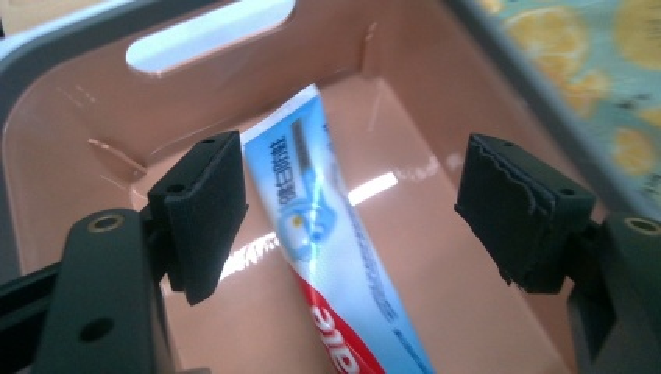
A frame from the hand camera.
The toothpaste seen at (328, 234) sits 0.156 metres from the camera.
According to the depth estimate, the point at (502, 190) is 0.088 metres from the camera.
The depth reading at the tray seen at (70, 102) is 0.149 metres.
